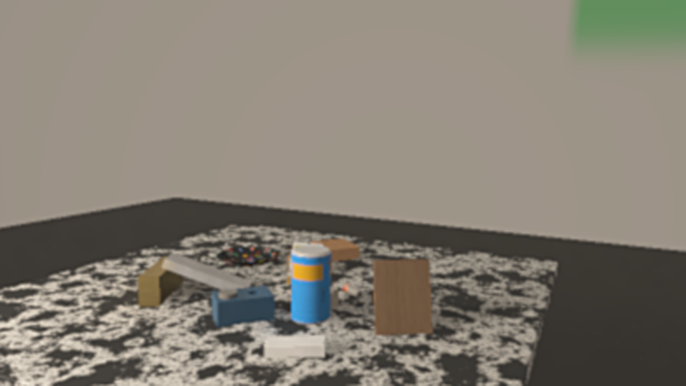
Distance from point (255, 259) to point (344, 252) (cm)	21
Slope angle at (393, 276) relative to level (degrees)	69
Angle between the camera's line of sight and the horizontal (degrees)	8
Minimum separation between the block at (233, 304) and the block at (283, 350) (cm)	11
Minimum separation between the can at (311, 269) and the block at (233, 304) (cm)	3
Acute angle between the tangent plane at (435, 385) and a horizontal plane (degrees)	0
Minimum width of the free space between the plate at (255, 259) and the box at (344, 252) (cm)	9
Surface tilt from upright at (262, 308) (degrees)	0
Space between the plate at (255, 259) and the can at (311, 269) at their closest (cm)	29
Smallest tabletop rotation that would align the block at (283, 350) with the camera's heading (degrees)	88
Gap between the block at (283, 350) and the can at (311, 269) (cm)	8
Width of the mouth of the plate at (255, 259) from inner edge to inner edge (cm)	14
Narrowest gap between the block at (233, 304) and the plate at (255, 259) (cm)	25
